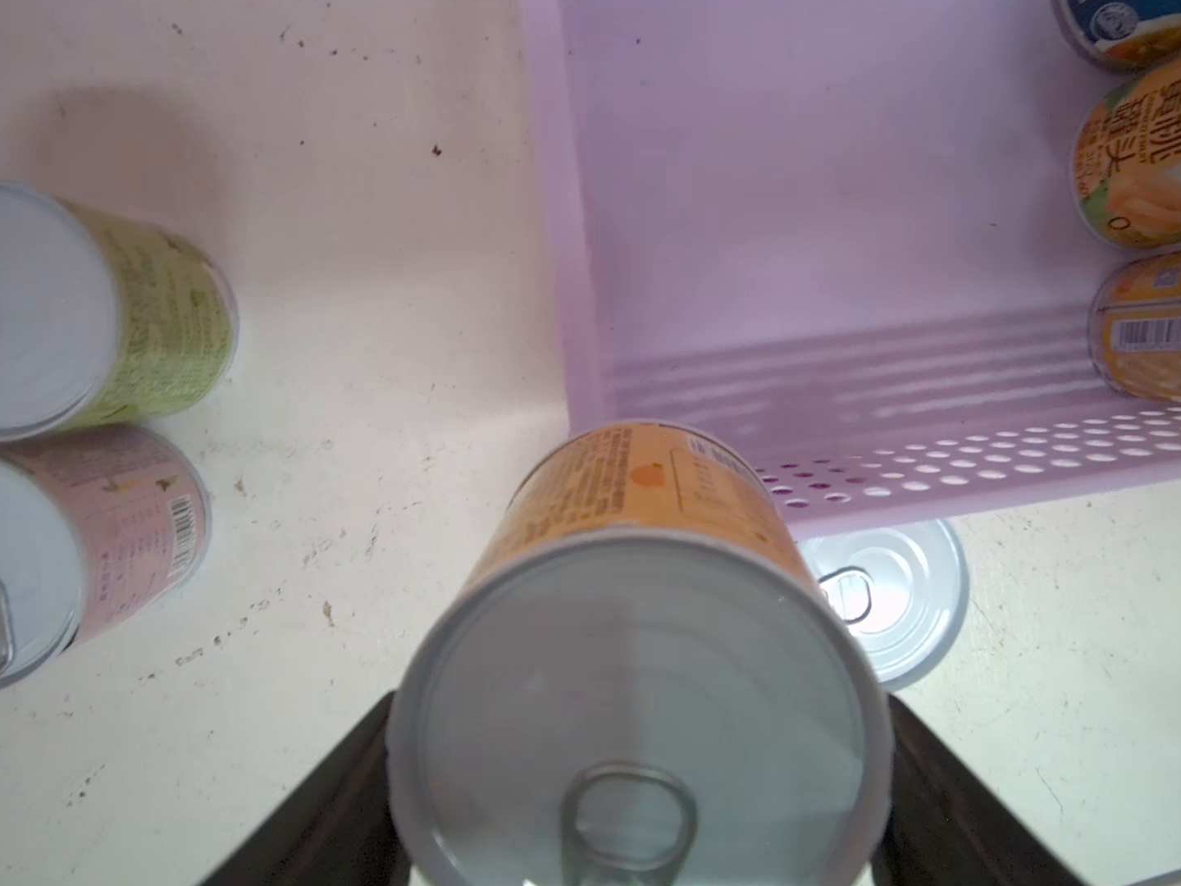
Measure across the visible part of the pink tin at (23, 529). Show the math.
Actual size ~ 6.7 cm
Opposite edges: (13, 444), (41, 665)
Size in the image = sqrt((41 - 13)**2 + (665 - 444)**2) = 223 px
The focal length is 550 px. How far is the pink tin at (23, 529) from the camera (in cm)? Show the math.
Depth = focal length * actual size / size in the image = 550 * 6.7 / 223 = 16.5 cm
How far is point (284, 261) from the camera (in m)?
0.23
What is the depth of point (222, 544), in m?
0.23
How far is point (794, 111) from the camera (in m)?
0.24
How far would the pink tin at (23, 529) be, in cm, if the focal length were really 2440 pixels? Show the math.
Depth = focal length * actual size / size in the image = 2440 * 6.7 / 223 = 73.3 cm
